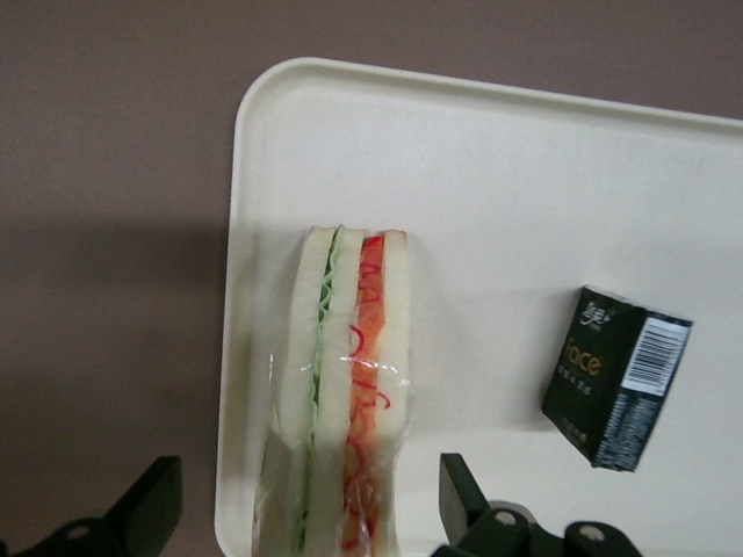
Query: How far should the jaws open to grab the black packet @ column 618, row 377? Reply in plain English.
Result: 53 mm wide.
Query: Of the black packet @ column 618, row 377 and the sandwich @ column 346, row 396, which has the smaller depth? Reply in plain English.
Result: Going with the sandwich.
